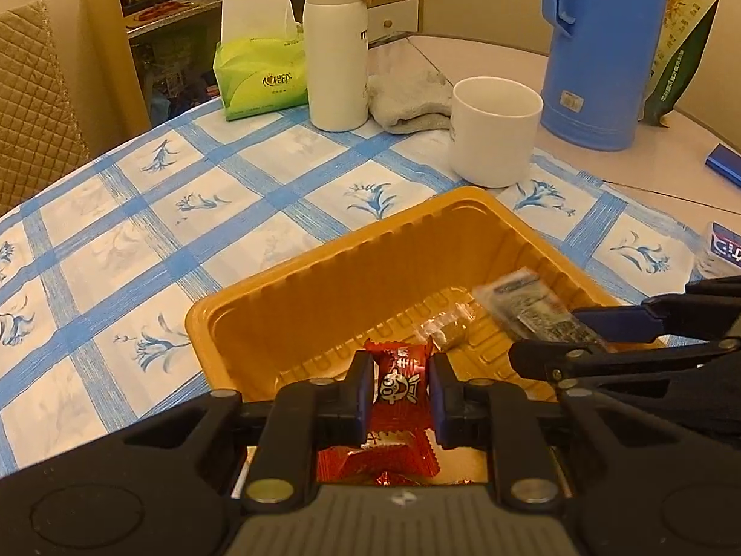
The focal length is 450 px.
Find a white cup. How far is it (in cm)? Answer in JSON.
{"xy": [490, 132], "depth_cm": 37.4}
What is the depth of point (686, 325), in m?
0.18
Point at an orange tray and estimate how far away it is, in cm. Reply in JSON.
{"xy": [291, 323], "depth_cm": 26.7}
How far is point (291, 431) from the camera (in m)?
0.08
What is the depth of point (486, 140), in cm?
38.3
